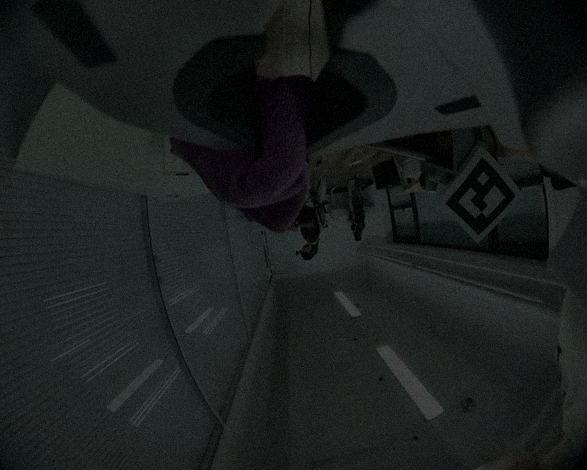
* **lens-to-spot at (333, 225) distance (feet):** 15.8
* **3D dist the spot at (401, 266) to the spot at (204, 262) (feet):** 10.7
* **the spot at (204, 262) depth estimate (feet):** 3.7
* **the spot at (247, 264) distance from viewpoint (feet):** 7.7
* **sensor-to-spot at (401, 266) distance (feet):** 9.2
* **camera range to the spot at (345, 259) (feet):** 16.0
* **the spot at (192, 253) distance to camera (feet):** 3.3
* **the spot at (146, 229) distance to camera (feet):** 2.0
